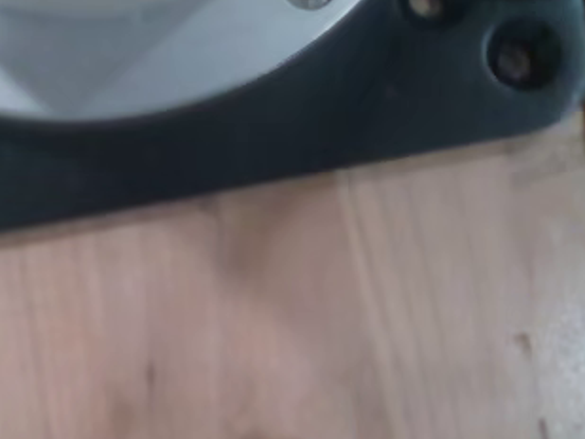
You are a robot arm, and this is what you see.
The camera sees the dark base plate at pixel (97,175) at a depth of 0.163 metres.
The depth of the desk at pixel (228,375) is 0.181 metres.
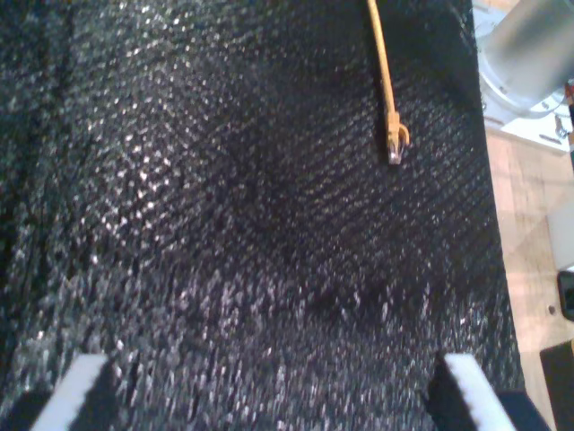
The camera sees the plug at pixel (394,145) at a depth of 0.404 metres.
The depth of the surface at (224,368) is 0.281 metres.
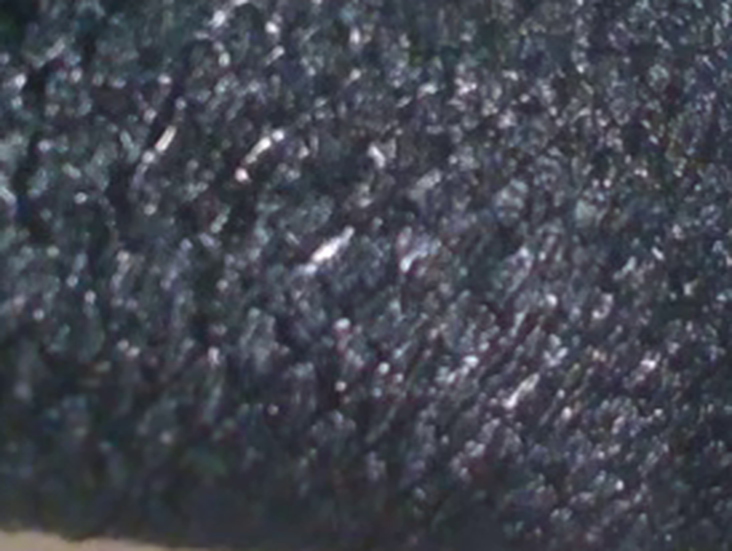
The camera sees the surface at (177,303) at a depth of 0.228 metres.
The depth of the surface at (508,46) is 0.245 metres.
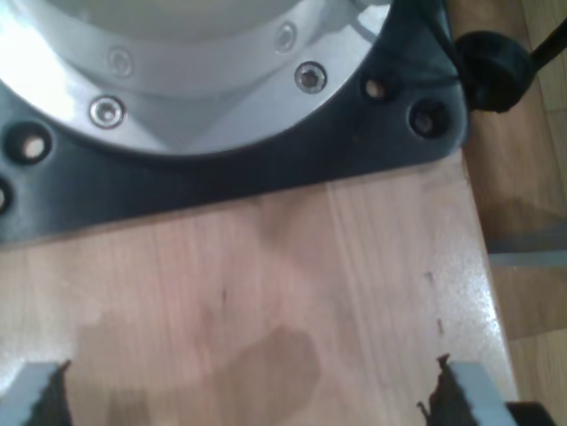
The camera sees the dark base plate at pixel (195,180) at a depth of 0.163 metres.
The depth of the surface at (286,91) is 0.147 metres.
